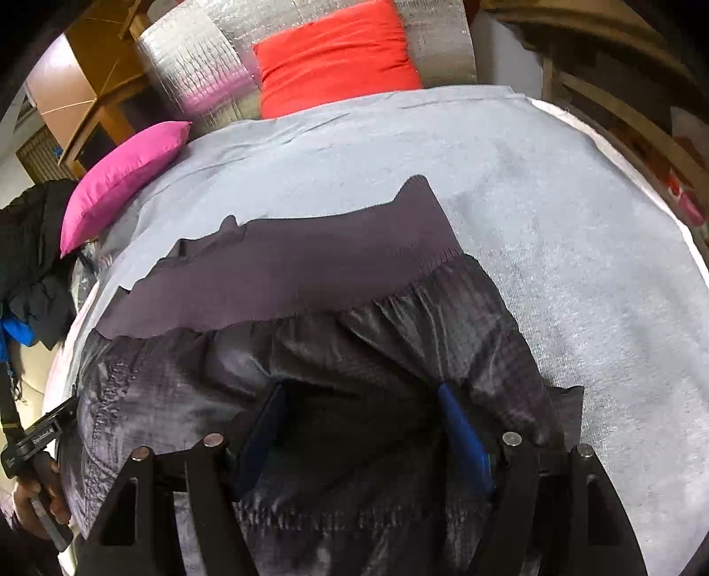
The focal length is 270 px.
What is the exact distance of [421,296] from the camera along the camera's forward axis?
12.8 cm

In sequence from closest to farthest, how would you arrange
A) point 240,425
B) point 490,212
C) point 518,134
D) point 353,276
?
point 240,425 → point 353,276 → point 490,212 → point 518,134

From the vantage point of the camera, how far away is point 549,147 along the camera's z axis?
8.51 inches

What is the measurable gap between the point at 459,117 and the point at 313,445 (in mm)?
411

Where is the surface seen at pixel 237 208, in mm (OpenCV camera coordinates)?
(-159, -132, 314)

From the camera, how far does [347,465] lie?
0.095m

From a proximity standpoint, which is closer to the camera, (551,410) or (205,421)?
(551,410)

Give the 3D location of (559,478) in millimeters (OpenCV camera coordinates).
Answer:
(59, 50, 52)

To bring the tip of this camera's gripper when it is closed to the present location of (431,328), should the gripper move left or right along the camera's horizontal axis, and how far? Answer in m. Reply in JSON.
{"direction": "right", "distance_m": 0.031}

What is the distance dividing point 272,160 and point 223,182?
98 millimetres

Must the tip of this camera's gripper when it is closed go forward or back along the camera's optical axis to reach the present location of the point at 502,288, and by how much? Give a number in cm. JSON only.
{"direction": "forward", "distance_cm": 2.9}

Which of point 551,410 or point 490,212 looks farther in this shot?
point 490,212

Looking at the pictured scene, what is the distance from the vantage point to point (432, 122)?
29.8 centimetres

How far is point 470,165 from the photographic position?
8.79 inches

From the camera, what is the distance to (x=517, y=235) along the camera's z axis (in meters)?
0.173

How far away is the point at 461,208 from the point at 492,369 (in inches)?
5.82

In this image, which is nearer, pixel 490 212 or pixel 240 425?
pixel 240 425

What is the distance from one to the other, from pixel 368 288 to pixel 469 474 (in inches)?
3.92

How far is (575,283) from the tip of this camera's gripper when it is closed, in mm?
157

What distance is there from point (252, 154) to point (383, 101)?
0.251 metres

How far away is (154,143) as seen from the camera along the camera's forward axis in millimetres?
368

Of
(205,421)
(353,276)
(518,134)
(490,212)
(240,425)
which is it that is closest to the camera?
(240,425)

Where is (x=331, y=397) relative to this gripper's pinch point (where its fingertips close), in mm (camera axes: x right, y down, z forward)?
(-13, 1, -17)

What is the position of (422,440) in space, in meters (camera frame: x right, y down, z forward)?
(0.026, 0.053, 0.100)

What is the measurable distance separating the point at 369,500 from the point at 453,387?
0.055m

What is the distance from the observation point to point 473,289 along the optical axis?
118 mm

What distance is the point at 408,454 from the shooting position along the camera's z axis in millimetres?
97
